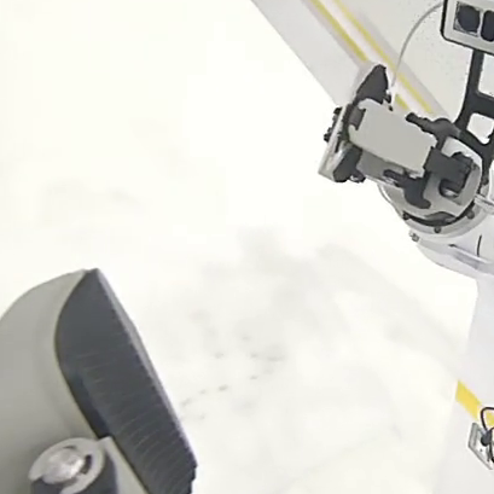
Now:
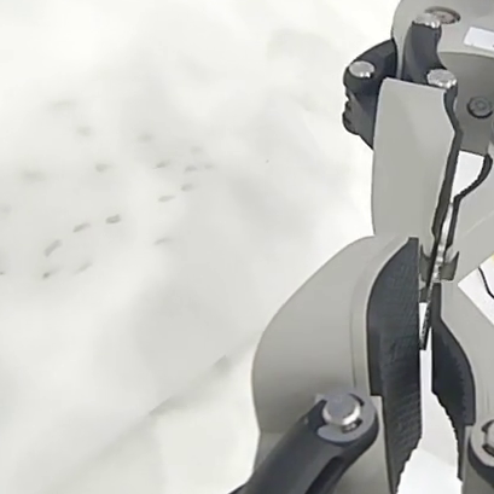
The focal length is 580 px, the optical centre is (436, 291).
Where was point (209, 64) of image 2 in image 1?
[288, 291]
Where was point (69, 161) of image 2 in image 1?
[200, 350]
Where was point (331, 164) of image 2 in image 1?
[369, 361]
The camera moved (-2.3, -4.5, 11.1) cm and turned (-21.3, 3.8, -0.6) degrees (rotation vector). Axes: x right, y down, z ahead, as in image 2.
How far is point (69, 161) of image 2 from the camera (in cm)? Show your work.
In image 1: (200, 350)
Lens distortion: too large to triangulate
Depth ≈ 23.5 cm
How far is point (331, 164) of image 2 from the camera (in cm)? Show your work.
In image 1: (369, 361)
Lens distortion: small
Corrected for the turn = (369, 361) rotated by (21.3, -3.8, 0.6) degrees = (327, 140)
Disparity in y = 140 − 164 = -24 px
Pixels from centre = 140 − 291 = -151 px
Depth = (focal length × move down − pixels from centre × move ahead) ÷ disparity = (580 × (-4.5) − (-151) × 11.1) ÷ (-24) = (-2610 − (-1676.1)) ÷ (-24) = -933.9 ÷ (-24) = 38.9 cm
